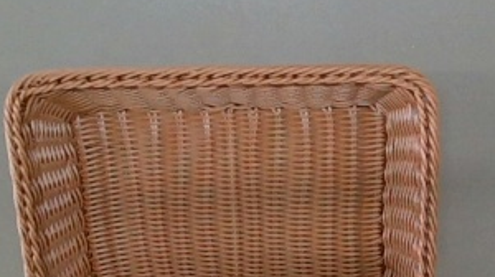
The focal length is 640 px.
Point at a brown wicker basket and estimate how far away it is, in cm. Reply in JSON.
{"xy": [223, 83], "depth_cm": 49.9}
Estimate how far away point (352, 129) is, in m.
0.561
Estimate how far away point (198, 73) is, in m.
0.497
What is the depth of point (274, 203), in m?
0.581
